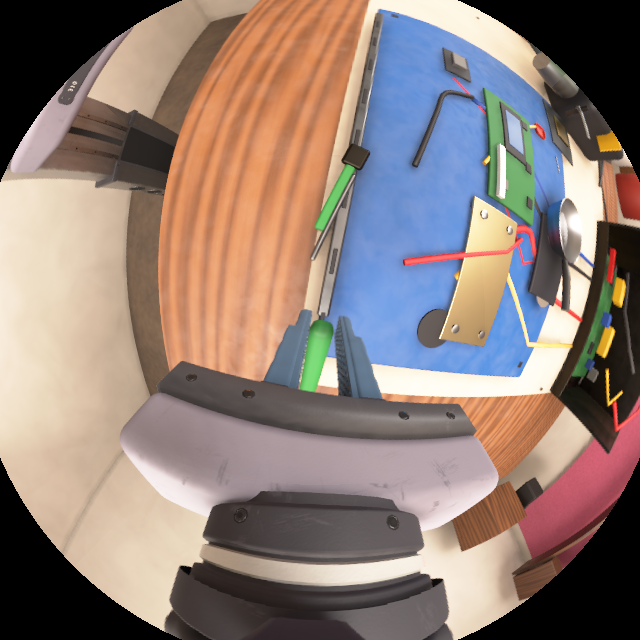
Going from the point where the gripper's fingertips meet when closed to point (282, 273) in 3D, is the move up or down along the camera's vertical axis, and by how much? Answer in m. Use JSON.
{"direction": "up", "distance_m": 0.076}

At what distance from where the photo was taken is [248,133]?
0.233 m

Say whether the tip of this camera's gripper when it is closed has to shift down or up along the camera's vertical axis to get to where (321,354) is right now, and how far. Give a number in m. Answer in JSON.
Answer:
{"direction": "down", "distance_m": 0.035}

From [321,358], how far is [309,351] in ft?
0.056

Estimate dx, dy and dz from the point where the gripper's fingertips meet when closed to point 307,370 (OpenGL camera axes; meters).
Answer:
(-0.019, -0.060, -0.051)

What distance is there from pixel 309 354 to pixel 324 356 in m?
0.017

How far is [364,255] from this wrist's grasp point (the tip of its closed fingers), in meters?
0.133

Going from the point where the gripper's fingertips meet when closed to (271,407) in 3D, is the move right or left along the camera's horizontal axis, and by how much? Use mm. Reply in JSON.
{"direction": "left", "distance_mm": 20}

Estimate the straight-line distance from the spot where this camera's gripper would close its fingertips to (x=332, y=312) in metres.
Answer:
0.106

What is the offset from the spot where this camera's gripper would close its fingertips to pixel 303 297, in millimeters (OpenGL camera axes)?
(-30, 40, -123)

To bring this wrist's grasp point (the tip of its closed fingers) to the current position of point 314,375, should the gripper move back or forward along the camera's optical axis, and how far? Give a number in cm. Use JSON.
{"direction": "forward", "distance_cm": 5.6}

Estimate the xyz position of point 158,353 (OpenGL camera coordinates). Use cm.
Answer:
(-128.5, -26.7, -131.2)

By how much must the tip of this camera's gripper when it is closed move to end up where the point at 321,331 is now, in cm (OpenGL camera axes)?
(-0.2, -0.8, -0.4)

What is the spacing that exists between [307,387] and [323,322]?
0.120m

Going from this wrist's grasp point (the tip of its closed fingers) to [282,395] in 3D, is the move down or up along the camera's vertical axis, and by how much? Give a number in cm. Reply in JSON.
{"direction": "down", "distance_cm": 2.3}

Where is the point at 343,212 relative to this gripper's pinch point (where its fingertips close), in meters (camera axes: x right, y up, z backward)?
(0.027, 0.143, -0.038)

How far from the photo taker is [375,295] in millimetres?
301

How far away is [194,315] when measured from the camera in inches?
13.66

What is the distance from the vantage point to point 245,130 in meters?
0.230

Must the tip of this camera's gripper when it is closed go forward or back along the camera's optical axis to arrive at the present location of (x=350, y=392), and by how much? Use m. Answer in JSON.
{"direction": "back", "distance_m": 0.110}
